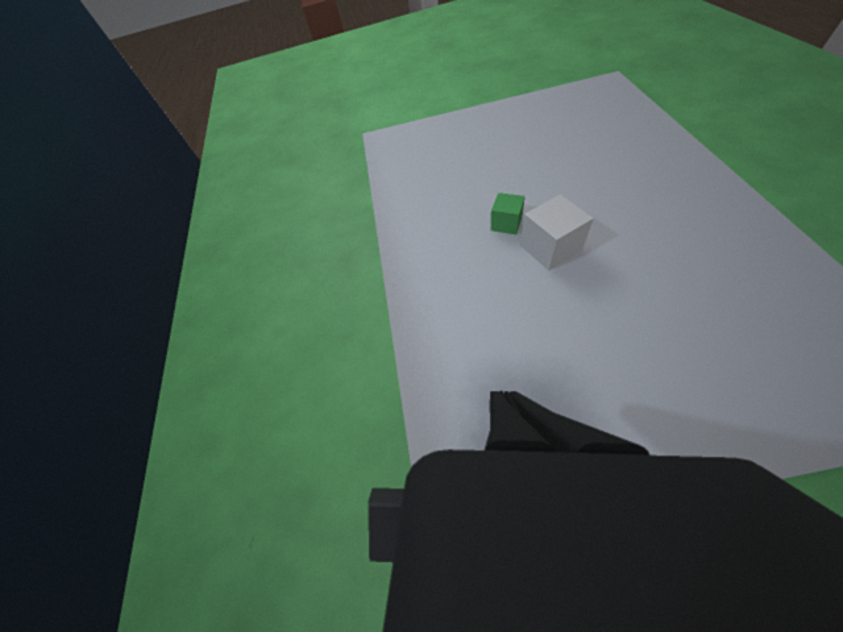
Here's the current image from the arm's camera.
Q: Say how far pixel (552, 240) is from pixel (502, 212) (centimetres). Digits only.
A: 6.2
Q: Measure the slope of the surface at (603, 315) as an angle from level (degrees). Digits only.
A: 0
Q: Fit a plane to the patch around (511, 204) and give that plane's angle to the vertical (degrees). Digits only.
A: 90
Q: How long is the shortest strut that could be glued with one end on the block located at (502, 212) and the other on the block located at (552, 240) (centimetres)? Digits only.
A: 1.4
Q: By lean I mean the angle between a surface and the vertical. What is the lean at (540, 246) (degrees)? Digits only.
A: 0
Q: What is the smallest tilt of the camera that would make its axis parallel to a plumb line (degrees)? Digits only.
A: 33
